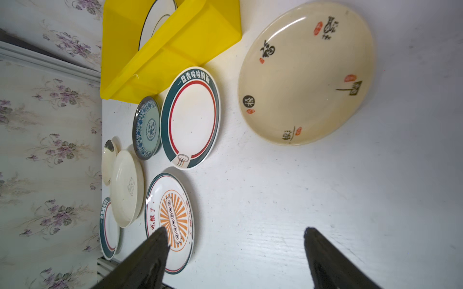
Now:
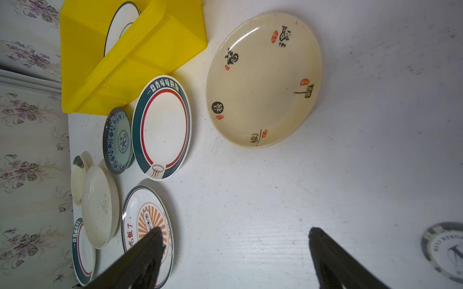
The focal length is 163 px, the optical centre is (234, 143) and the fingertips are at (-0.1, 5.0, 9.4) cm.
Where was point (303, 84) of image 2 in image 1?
[348, 80]
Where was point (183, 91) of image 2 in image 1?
[214, 83]
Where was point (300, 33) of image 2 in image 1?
[349, 24]
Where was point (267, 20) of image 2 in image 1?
[312, 10]
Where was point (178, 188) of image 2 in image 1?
[202, 179]
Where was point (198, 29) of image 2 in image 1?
[234, 21]
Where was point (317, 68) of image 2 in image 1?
[368, 63]
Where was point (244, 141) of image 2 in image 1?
[275, 138]
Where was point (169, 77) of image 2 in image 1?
[201, 69]
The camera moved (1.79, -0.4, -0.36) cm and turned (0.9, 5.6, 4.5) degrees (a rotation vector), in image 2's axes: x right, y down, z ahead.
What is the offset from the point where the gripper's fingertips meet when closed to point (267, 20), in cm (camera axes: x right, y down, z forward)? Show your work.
Match in image 1: (312, 10)
Lens distortion: small
Corrected for the turn = (312, 10) rotated by (-0.9, -5.6, -4.5) degrees = (283, 14)
Disparity in x = 283 - 267 = 16 px
Pixels from centre = 283 - 234 = 49 px
Depth = (focal length · move right - pixels from centre · move ahead) / disparity = (163 · 1.79 - 49 · (-0.36)) / 16 = (291.77 - (-17.64)) / 16 = 309.41 / 16 = 19.3 cm
Right of the camera ≈ 4.0 cm
Down from the camera ≈ -13.7 cm
Offset = (right, down, depth) - fingertips = (4.0, -13.7, 19.3) - (-0.1, 5.0, 9.4) = (4.1, -18.7, 9.9) cm
Between the fingers? no
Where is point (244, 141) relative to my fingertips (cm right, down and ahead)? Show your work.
Match in image 1: (275, 138)
Lens distortion: small
Corrected for the turn = (275, 138) rotated by (-0.9, -5.6, -4.5) degrees = (258, 138)
Disparity in x = 258 - 244 = 14 px
Pixels from centre = 258 - 234 = 24 px
Depth = (focal length · move right - pixels from centre · move ahead) / disparity = (163 · 1.79 - 24 · (-0.36)) / 14 = (291.77 - (-8.64)) / 14 = 300.41 / 14 = 21.5 cm
Right of the camera = (x - centre x) · depth / focal length = (244 - 234) · 21.5 / 163 = 1.3 cm
Down from the camera = (y - centre y) · depth / focal length = (141 - 143) · 21.5 / 163 = -0.3 cm
Offset = (right, down, depth) - fingertips = (1.3, -0.3, 21.5) - (-0.1, 5.0, 9.4) = (1.4, -5.3, 12.1) cm
Between the fingers? no
